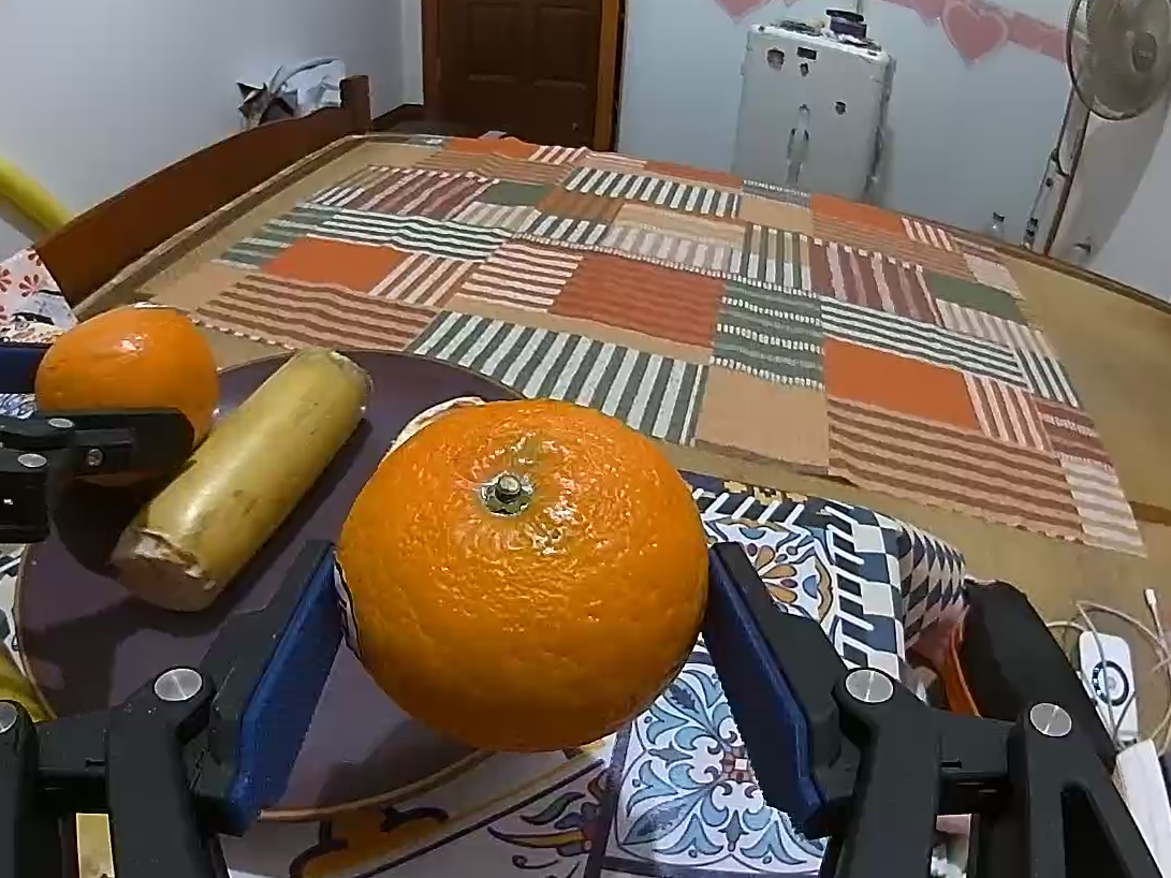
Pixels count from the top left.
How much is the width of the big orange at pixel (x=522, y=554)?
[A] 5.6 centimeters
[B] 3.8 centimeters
A
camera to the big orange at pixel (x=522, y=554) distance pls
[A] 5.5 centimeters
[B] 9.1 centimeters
B
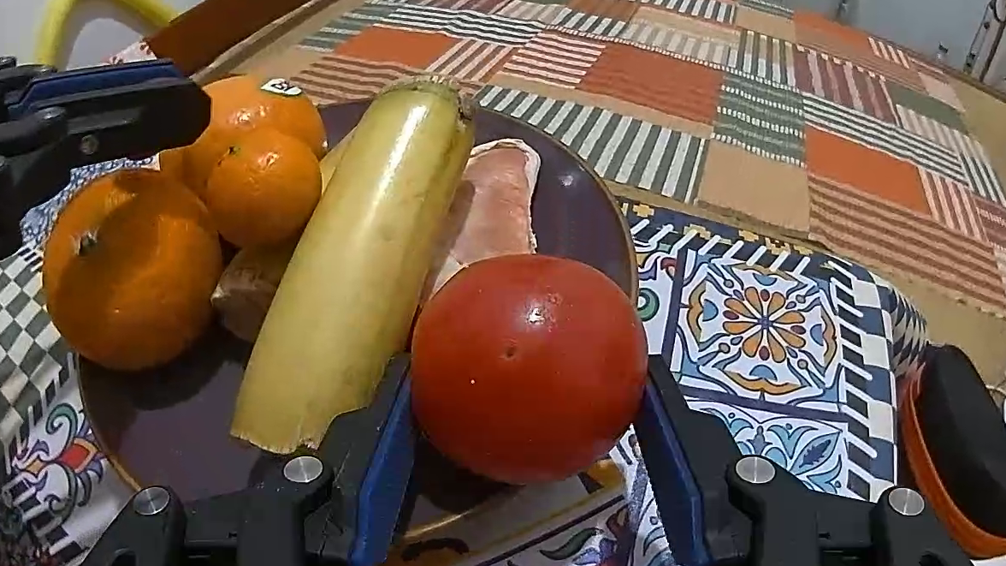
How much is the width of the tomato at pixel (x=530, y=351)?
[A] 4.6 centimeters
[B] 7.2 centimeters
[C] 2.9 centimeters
A
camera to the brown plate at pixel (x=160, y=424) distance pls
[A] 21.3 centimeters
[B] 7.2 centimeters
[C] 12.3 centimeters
C
